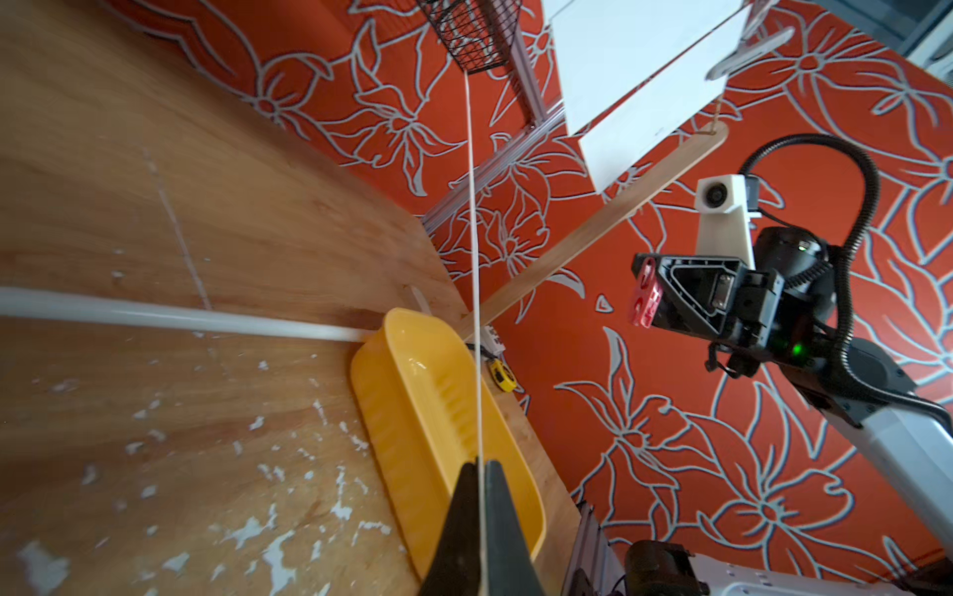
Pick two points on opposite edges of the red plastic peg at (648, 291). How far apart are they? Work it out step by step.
Real size ≈ 5.5 cm
Edge pixels: (643, 327), (654, 262)
Apparent size = √((654 − 643)² + (327 − 262)²) = 66 px
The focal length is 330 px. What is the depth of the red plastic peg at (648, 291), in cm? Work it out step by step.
Depth = focal length × real size ÷ apparent size = 330 × 5.5 ÷ 66 = 27.5 cm
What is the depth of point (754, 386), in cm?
61.5
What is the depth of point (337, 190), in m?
0.551
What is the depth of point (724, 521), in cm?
60.1
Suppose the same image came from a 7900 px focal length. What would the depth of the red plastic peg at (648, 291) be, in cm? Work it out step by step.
Depth = focal length × real size ÷ apparent size = 7900 × 5.5 ÷ 66 = 658.3 cm
